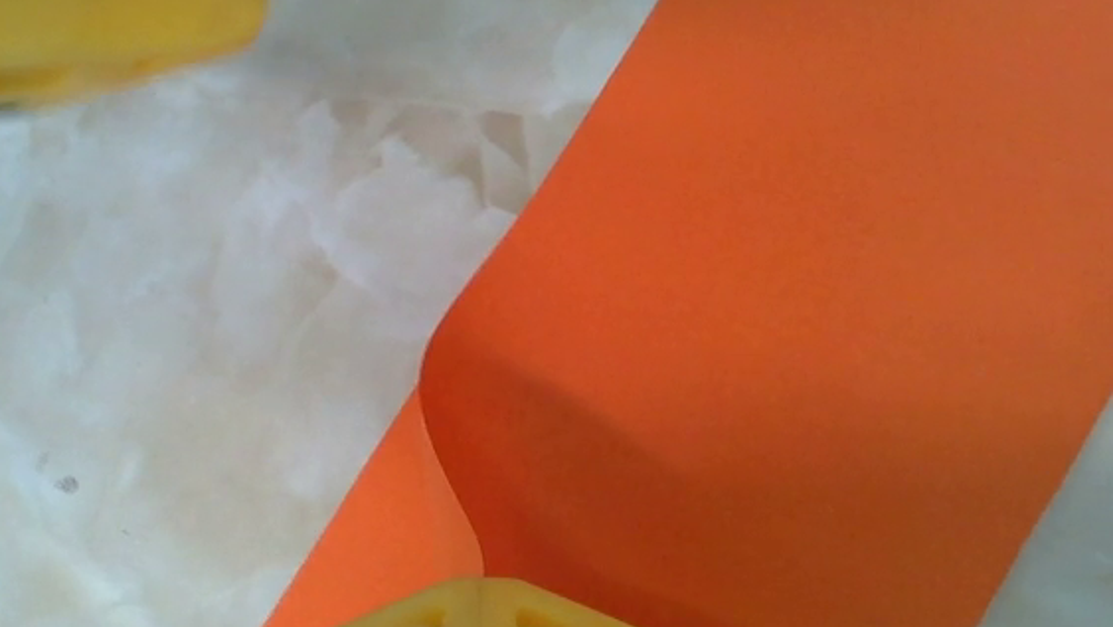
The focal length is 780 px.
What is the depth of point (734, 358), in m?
0.128
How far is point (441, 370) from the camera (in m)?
0.146
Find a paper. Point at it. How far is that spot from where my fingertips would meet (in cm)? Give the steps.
Where the fingertips would meet: at (486, 618), depth ~ 9.3 cm
Paper: at (797, 236), depth ~ 12.9 cm
Ahead = object depth - fingertip depth = 12.9 - 9.3 = 3.6 cm
Right of the fingertips ~ 5.2 cm
Down from the fingertips ~ -5.0 cm
Distance = sqrt(ahead**2 + right**2 + down**2) = sqrt(3.6**2 + 5.2**2 + (-5.0)**2) = 8.1 cm
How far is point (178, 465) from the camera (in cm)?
15.9
